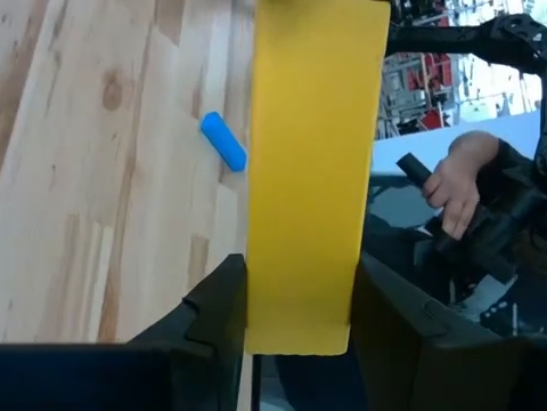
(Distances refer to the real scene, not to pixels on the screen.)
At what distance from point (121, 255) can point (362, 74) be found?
0.822ft

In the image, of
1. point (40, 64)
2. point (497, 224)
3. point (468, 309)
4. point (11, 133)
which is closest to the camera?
point (11, 133)

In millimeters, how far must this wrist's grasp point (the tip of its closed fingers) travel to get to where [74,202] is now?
208

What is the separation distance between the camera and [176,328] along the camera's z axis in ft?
0.206

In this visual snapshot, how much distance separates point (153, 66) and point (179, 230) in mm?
158

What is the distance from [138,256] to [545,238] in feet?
1.654

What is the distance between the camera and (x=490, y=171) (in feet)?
1.669

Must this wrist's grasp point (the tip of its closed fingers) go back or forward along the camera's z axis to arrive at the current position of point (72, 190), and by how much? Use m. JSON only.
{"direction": "forward", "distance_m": 0.146}

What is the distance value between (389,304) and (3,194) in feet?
0.762

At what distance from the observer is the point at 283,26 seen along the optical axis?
0.091 m

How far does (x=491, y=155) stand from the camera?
502 mm

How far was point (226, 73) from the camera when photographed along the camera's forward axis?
472mm

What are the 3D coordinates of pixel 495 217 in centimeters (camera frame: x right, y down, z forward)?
(28.7, 1.6, 48.4)

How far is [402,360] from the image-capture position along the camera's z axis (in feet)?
0.229

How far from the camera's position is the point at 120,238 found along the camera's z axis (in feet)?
0.944

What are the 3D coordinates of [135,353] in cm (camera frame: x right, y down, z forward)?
(-1.3, 1.4, 3.4)

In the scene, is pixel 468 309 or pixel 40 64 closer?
pixel 40 64

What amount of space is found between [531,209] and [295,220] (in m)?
0.485

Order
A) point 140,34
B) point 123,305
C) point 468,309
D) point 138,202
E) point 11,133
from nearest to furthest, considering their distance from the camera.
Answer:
point 11,133 → point 123,305 → point 138,202 → point 140,34 → point 468,309

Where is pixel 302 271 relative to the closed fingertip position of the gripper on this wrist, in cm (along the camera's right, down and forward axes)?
(0.2, 0.1, 1.0)

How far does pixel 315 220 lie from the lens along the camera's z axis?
114 mm

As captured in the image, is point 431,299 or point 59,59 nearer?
point 431,299

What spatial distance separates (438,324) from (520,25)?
60.7 cm

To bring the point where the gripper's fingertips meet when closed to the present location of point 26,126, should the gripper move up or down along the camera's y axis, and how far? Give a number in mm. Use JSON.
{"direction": "up", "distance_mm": 71}

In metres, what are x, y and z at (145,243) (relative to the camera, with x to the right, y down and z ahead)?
(-0.109, 0.033, 0.311)

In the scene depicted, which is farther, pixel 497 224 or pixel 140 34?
pixel 497 224

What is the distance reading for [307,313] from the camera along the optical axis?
0.122 metres
